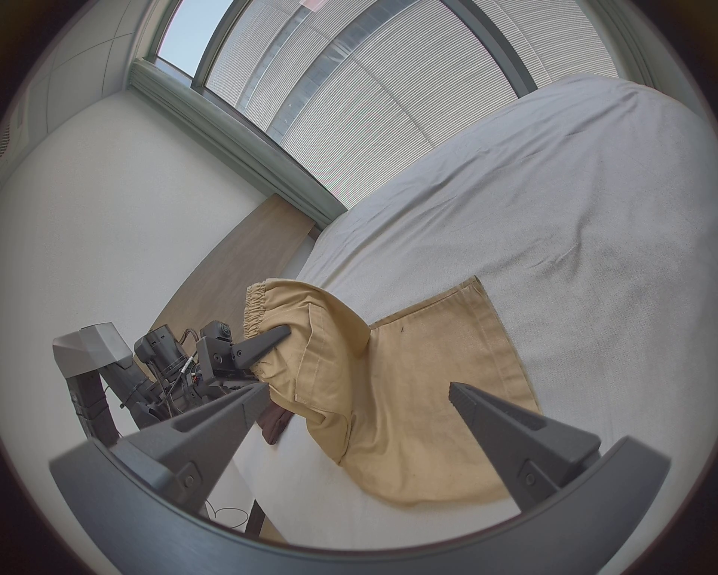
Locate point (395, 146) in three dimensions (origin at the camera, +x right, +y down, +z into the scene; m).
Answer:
(0.224, -0.858, 1.007)

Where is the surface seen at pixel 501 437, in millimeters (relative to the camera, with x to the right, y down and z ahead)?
(49, 51, 46)

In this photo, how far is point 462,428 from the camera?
6.38 inches

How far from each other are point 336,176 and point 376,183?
0.282 m

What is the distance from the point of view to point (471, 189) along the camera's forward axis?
1.288 ft

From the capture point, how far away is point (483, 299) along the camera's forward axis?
22.7 centimetres

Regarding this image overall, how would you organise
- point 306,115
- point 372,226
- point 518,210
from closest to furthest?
1. point 518,210
2. point 372,226
3. point 306,115

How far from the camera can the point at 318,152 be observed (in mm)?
1129

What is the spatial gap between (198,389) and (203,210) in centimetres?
125.1

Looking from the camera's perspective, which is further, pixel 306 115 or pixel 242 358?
pixel 306 115

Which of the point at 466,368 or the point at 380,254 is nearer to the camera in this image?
the point at 466,368

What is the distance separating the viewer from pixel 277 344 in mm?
200

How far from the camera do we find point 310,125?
100.1 cm

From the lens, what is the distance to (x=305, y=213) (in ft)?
4.595

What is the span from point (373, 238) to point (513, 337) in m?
0.506

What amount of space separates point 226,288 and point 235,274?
93 mm

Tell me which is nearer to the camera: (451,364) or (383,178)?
(451,364)

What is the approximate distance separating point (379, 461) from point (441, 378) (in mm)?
135

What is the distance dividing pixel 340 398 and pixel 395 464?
4.38 inches

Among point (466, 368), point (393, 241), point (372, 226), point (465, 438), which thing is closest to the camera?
point (465, 438)

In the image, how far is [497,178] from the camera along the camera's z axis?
34.5 centimetres

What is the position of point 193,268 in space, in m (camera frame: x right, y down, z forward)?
(-0.871, -0.100, 0.829)

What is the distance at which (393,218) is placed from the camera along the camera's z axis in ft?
1.949
